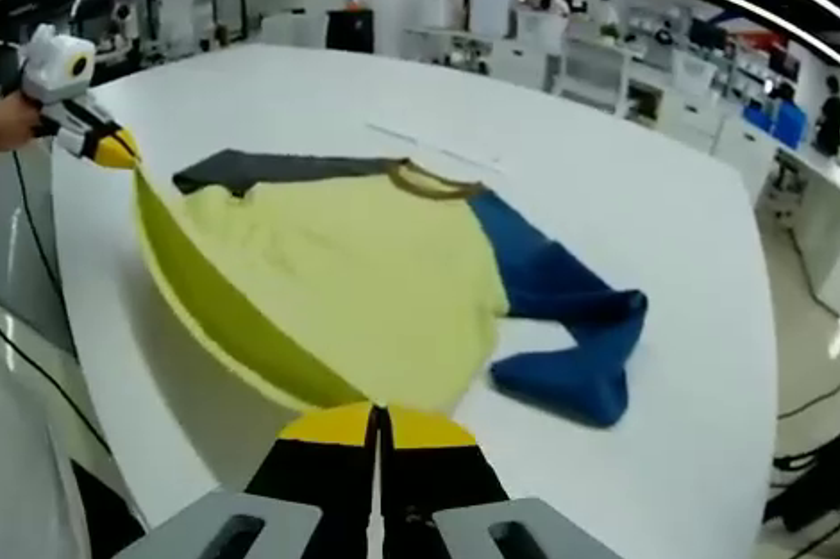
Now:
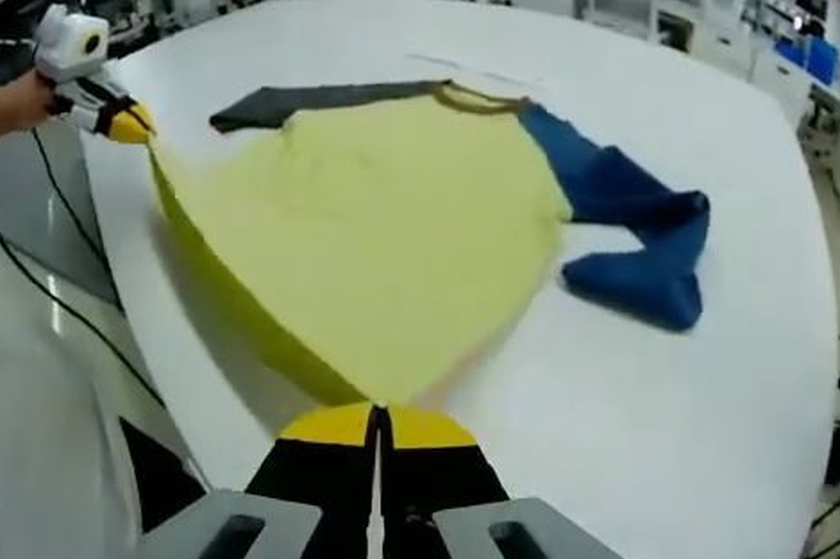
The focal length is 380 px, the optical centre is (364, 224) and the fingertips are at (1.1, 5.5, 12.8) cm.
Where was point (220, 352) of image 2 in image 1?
[177, 398]
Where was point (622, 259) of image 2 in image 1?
[553, 358]
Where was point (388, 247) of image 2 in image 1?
[329, 333]
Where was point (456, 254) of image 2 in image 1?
[392, 346]
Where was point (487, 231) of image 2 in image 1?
[423, 324]
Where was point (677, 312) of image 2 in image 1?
[601, 410]
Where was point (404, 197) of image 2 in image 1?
[349, 283]
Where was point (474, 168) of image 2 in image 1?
[419, 257]
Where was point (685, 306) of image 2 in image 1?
[610, 403]
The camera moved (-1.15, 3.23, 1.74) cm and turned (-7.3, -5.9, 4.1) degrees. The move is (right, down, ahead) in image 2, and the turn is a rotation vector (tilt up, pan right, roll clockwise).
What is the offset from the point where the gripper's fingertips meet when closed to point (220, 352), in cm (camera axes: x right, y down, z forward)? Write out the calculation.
Match in image 1: (177, 398)
Lens distortion: too large to triangulate
Estimated depth ~ 23.9 cm
Right of the camera ~ -9.9 cm
Down from the camera ~ 8.9 cm
From the fingertips = (right, down, depth) - fingertips = (-9.9, 8.9, 23.9) - (1.1, 5.5, 12.8) = (-11.0, 3.4, 11.1) cm
Is that point where the fingertips would close? no
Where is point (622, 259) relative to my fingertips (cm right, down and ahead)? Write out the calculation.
Match in image 1: (553, 358)
Lens distortion: too large to triangulate
Estimated depth ~ 22.7 cm
Right of the camera ~ 18.6 cm
Down from the camera ~ 2.5 cm
From the fingertips = (right, down, depth) - fingertips = (18.6, 2.5, 22.7) - (1.1, 5.5, 12.8) = (17.5, -3.0, 9.9) cm
Is that point where the fingertips would close? no
